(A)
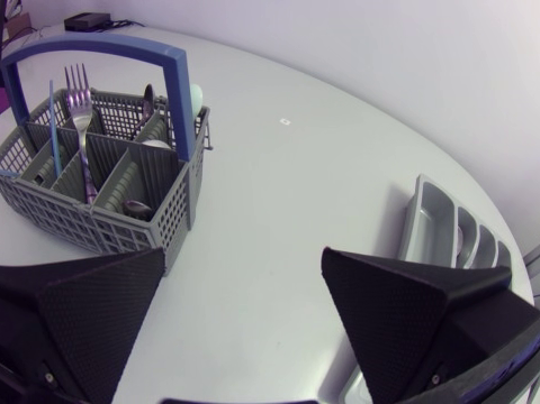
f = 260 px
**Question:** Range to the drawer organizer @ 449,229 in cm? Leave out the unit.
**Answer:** 33.3

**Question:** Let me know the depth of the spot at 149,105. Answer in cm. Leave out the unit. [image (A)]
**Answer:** 26.2

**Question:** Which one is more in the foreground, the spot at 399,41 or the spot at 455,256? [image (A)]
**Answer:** spot at 455,256

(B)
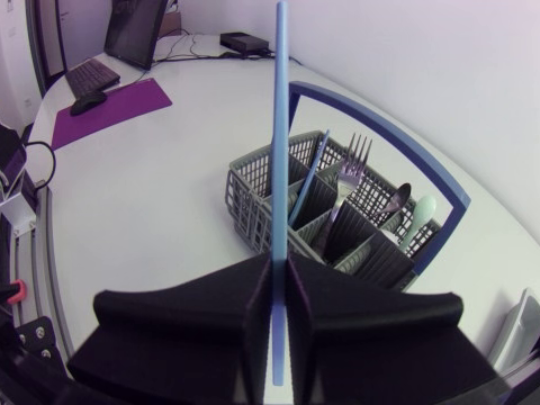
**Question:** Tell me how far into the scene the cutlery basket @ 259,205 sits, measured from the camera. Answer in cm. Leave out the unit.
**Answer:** 25.6

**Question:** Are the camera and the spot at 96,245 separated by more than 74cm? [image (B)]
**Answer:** Nope

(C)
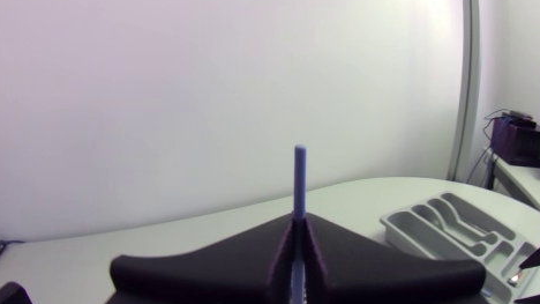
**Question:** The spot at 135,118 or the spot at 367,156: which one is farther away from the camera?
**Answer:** spot at 367,156

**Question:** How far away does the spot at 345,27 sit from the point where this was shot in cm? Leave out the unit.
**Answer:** 71.7

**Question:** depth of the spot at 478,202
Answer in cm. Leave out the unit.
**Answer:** 63.3

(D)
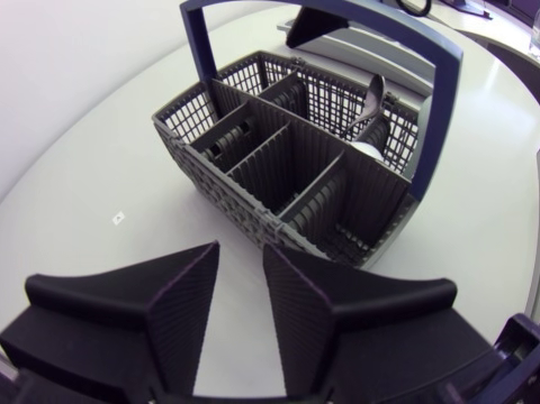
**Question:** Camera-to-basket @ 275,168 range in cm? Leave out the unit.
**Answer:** 22.9

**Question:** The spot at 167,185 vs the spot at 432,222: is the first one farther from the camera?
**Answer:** Yep

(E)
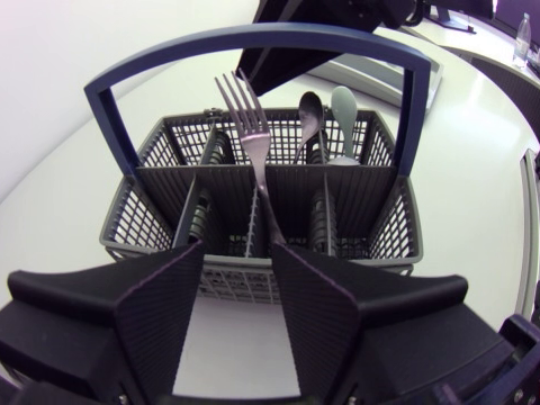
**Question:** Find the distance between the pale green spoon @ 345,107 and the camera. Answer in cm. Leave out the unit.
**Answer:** 21.5

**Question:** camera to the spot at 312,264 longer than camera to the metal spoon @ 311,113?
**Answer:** Nope

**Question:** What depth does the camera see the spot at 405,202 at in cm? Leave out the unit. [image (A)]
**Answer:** 41.1

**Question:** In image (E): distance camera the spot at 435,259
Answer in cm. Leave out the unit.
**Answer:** 24.4

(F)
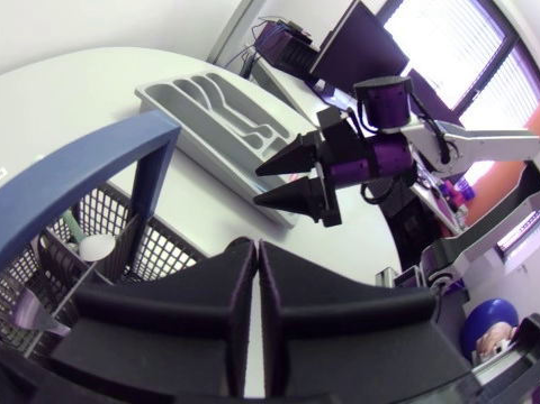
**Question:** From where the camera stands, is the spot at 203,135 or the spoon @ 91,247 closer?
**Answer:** spoon @ 91,247

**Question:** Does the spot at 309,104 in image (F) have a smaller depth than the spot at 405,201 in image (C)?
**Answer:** Nope

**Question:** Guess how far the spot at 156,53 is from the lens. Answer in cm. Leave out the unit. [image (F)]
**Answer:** 61.0

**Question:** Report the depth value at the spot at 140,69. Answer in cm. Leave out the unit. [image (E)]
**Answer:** 11.4

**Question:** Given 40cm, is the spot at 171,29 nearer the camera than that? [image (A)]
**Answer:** Nope

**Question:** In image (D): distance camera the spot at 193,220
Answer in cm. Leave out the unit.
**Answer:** 28.5

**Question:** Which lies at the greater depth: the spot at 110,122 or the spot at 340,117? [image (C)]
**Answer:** spot at 340,117

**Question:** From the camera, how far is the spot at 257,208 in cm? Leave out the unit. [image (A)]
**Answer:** 33.4

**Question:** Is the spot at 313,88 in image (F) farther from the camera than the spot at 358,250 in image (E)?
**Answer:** Yep

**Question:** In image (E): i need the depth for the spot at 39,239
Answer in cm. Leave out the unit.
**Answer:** 29.3

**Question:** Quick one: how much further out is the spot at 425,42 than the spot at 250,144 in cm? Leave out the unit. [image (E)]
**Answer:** 47.5

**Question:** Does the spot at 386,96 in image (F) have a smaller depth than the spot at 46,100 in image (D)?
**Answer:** Yep

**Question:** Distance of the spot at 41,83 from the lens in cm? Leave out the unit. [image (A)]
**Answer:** 40.4

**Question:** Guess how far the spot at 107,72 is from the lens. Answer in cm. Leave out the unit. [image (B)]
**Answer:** 70.5

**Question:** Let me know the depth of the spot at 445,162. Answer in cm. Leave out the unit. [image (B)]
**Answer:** 55.5

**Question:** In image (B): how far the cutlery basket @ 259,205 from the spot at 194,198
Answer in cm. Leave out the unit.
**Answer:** 18.2

